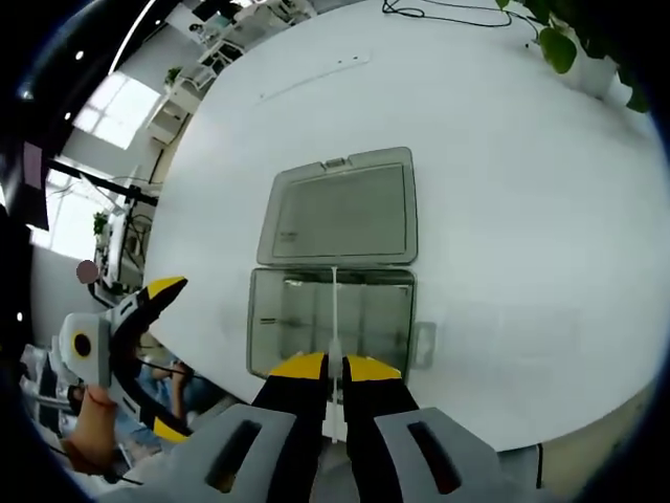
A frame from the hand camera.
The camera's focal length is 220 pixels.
1. How far away does the spot at (250, 81) sit from the point where this was shot? A rough figure will do.
approx. 462 millimeters
2. Is the spot at (292, 326) nearer to the point the photo was taken from than the spot at (421, 376)?
no
3. Range to the spot at (392, 358)? A rough figure will do.
approx. 184 millimeters
4. What's the length of the vector from the spot at (250, 81) to the spot at (292, 326)? A rough figure will do.
approx. 663 millimeters
5. Between the spot at (505, 263) and the spot at (450, 168), which is nearer the lens?
the spot at (505, 263)
